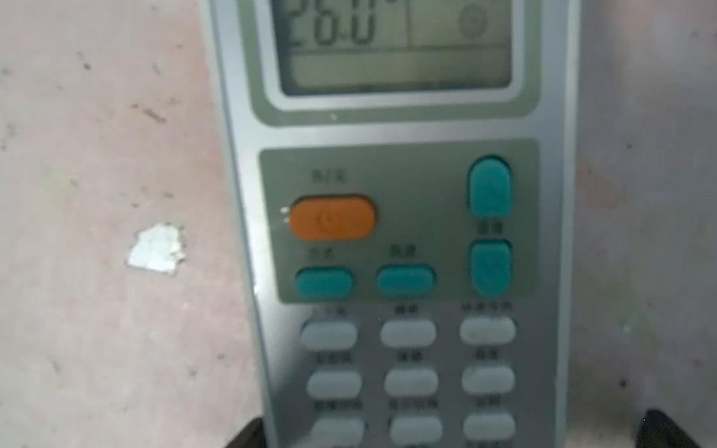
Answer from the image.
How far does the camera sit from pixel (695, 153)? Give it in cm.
Roughly 7.2 cm.
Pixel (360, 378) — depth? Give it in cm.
Roughly 8.3 cm.
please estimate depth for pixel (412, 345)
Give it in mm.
Roughly 79 mm.
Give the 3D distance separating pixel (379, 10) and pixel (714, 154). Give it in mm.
Roughly 66 mm.
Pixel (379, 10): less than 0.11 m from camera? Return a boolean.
True
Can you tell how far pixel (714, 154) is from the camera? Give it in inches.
Roughly 2.8 in.
